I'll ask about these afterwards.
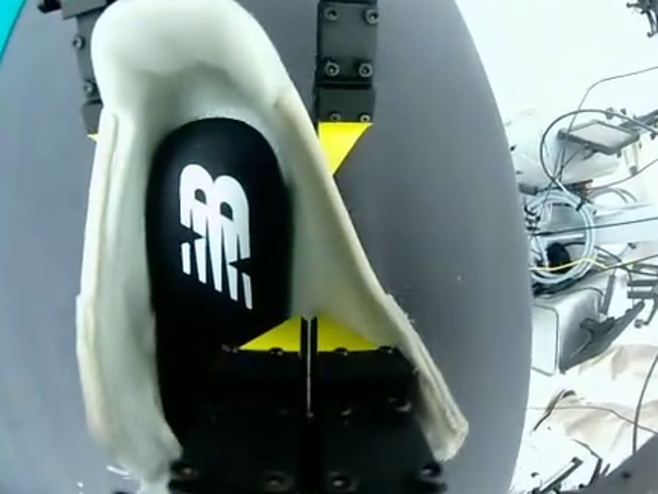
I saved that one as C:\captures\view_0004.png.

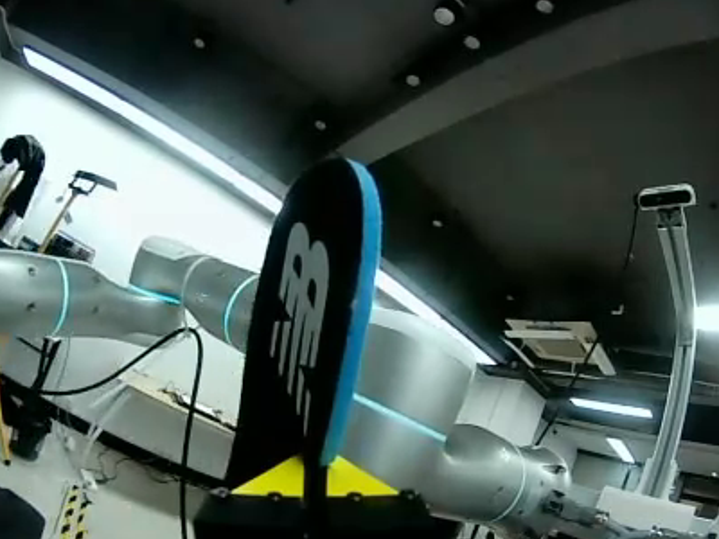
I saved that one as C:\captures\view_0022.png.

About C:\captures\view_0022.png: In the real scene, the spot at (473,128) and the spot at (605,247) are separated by 1471 mm, point to point.
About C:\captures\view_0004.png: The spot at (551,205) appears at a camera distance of 843 mm.
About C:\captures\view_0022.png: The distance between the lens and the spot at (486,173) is 2830 mm.
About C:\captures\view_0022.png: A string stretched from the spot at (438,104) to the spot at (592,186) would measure 1282 mm.
